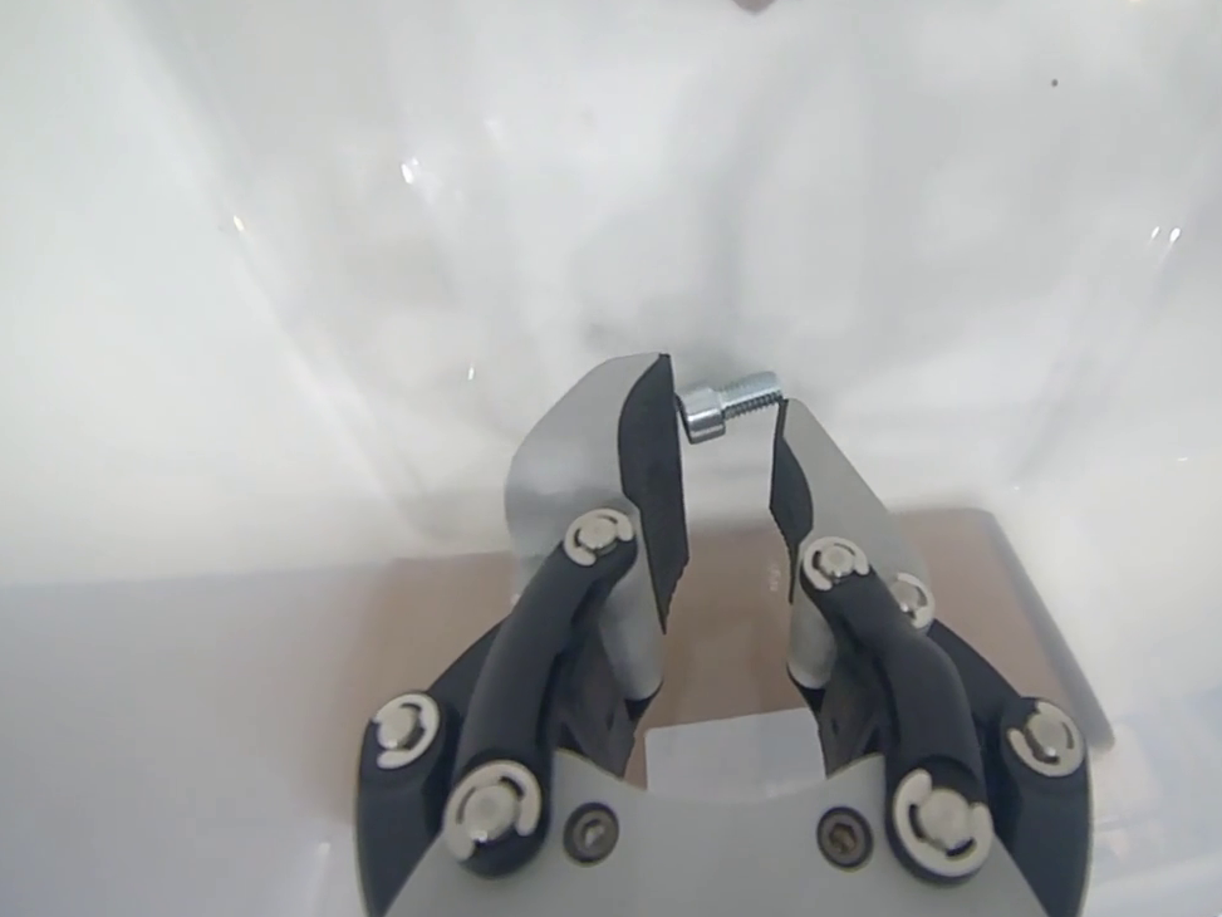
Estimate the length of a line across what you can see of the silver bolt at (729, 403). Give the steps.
True span ≈ 2.3 cm
Endpoints: (682, 419), (781, 386)
Span in the image = √((781 - 682)² + (419 - 386)²) = 104 px
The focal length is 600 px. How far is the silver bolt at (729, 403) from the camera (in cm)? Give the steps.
Depth = focal length · true span / span in the image = 600 · 2.3 / 104 = 13.3 cm
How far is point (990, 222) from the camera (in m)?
0.111
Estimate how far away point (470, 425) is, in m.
0.128
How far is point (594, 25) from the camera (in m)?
0.081
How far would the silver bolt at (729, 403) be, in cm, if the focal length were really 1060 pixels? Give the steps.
Depth = focal length · true span / span in the image = 1060 · 2.3 / 104 = 23.4 cm
